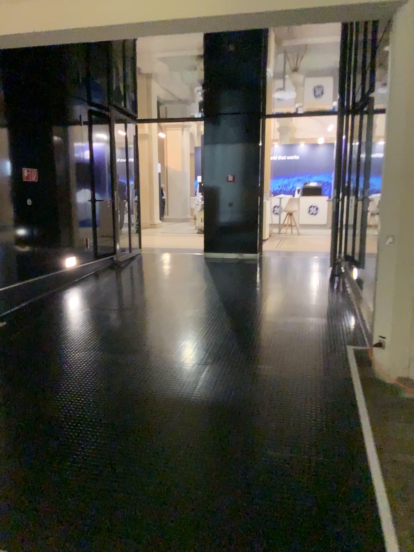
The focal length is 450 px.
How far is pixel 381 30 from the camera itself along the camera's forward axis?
3.69 meters

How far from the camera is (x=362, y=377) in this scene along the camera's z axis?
12.6 ft

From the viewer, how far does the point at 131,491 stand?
2336mm

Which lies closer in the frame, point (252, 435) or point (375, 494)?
point (375, 494)

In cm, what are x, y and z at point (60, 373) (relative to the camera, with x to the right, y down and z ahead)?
(-119, 84, 370)

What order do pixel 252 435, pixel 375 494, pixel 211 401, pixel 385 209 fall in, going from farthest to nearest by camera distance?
1. pixel 385 209
2. pixel 211 401
3. pixel 252 435
4. pixel 375 494

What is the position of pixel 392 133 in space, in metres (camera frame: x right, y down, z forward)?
(1.51, -1.11, 3.69)

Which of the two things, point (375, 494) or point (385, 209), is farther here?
point (385, 209)

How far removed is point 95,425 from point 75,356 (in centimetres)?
121

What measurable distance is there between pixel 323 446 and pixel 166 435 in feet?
3.12

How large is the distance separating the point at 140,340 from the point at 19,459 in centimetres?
192

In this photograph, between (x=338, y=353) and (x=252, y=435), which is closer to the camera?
(x=252, y=435)

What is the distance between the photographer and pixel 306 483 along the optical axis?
93.3 inches

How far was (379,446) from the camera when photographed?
286 cm

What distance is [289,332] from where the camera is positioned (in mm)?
4582

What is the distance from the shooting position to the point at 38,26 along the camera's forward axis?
409 centimetres

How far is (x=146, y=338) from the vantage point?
4.44 metres

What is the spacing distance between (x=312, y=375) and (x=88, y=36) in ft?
11.6

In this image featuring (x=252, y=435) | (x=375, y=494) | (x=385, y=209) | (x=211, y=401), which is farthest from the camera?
(x=385, y=209)

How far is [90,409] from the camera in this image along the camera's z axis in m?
3.10

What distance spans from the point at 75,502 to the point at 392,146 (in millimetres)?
3397

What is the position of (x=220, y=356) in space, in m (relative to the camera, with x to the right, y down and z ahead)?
(0.12, 0.76, 4.02)

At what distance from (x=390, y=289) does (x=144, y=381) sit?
7.10 ft
